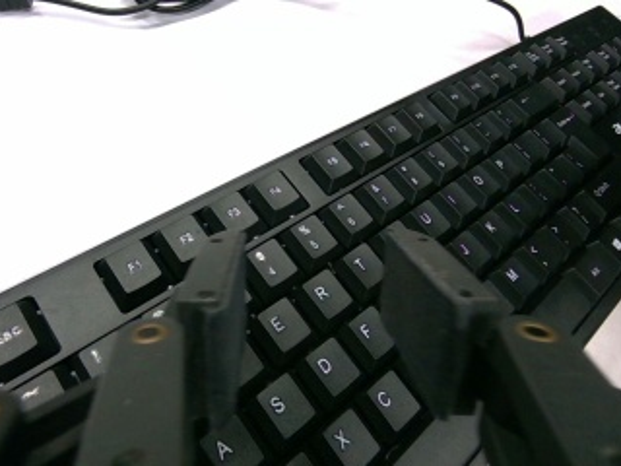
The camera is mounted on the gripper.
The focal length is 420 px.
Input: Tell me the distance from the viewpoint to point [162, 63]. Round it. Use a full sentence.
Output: The distance from the camera to point [162, 63] is 8 inches.
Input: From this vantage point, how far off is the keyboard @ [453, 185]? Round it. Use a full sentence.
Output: By my estimate, the keyboard @ [453, 185] is 7 inches from the camera.
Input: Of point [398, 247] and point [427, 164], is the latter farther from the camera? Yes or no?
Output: yes
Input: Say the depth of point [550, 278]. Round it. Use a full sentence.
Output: The distance between the camera and point [550, 278] comes out to 7 inches.
